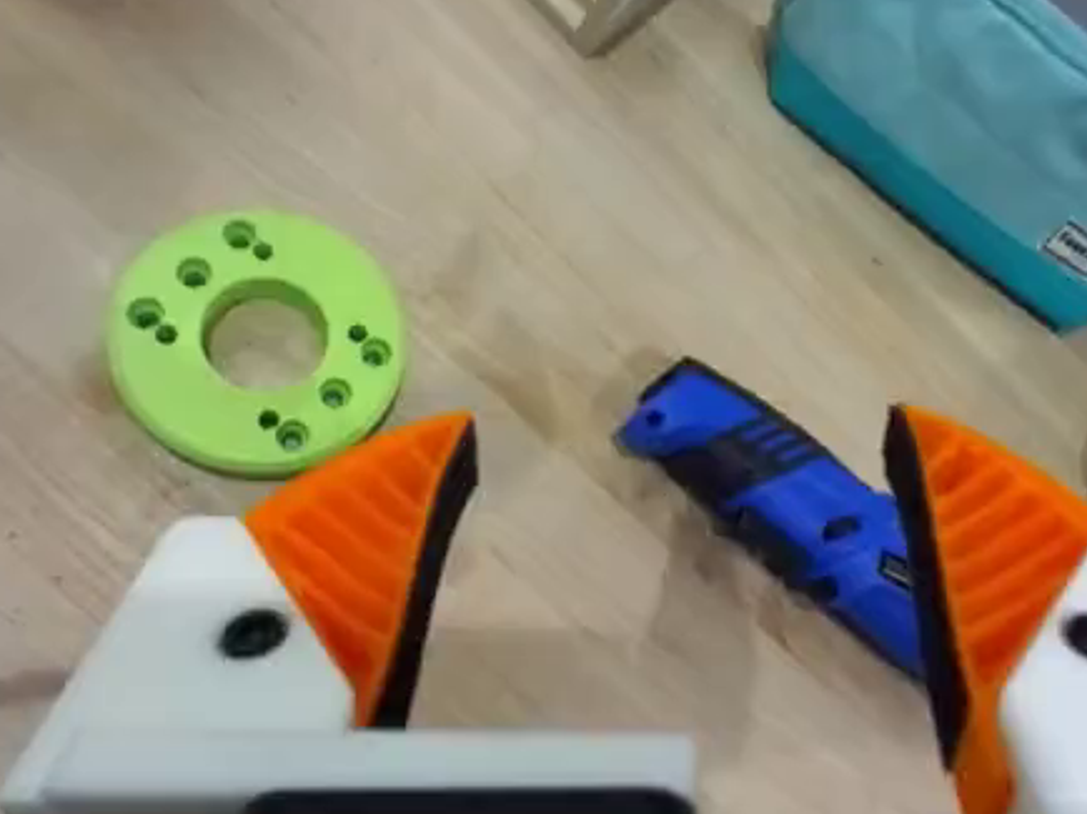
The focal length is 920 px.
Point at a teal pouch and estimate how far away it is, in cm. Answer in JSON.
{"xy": [998, 121], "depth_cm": 40.3}
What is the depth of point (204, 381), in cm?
28.2
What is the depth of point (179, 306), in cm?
28.4
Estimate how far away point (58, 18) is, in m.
0.309
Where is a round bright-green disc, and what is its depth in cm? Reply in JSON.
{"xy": [251, 339], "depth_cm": 30.8}
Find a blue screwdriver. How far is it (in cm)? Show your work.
Position in the image: (777, 494)
Opposite edges: (762, 559), (837, 462)
Apparent size = √((837 - 762)² + (559 - 462)²) = 123 px
True size ≈ 4.8 cm
Depth = focal length · true size / apparent size = 920 · 4.8 / 123 = 35.9 cm
